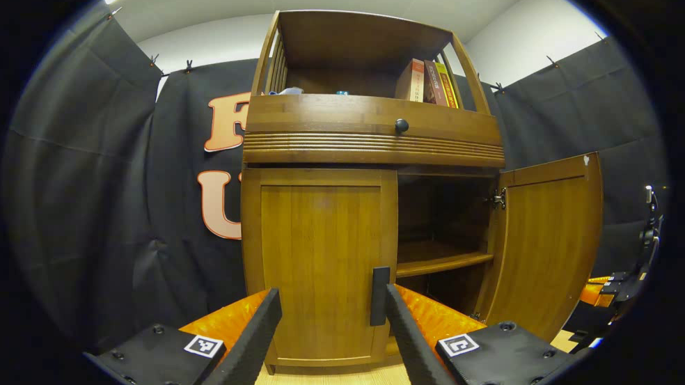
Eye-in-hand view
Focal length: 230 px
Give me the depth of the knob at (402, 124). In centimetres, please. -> ~38 cm
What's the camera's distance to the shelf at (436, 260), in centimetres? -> ~45 cm
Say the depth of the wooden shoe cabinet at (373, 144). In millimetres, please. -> ~382 mm
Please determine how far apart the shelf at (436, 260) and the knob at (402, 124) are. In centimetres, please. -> ~34 cm
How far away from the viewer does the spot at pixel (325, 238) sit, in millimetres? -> ~381 mm
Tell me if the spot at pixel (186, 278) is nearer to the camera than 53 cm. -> No
